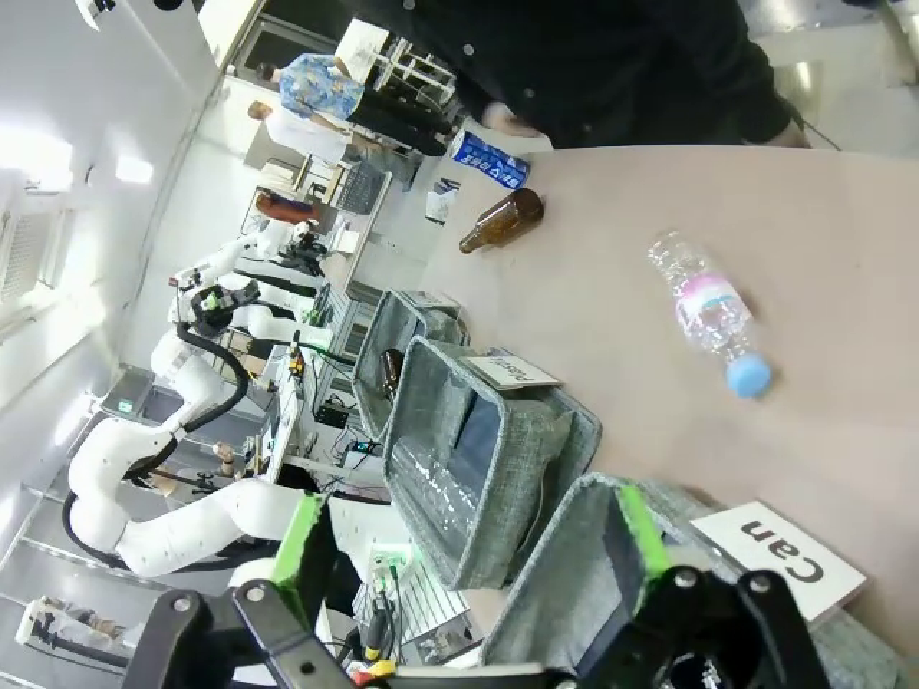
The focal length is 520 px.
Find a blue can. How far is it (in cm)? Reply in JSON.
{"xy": [491, 160], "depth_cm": 78.8}
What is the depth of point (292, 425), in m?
2.594
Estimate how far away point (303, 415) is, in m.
2.820
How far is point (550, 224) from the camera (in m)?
0.705
